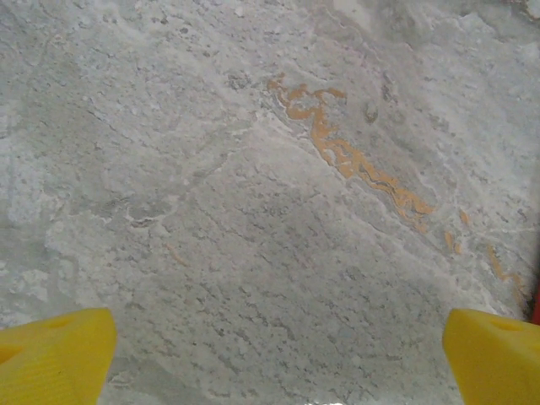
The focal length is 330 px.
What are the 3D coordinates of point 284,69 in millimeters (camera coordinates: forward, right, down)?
(117, 4, -47)

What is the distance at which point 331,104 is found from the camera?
0.115 metres

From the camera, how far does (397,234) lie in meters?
0.111

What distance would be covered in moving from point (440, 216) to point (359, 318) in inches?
1.74

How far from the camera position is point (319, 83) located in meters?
0.116

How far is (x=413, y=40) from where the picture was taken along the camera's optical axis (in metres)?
0.116

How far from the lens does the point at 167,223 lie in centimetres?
11.5

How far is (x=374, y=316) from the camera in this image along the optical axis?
110mm

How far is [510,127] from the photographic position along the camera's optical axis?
0.368ft

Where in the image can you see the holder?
(539, 304)

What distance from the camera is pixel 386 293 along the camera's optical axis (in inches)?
4.34

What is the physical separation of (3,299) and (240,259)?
85 millimetres

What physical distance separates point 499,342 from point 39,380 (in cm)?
9.7

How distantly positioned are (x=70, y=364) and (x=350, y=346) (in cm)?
8.1

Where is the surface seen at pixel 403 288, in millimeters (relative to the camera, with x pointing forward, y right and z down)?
(110, 43, 28)
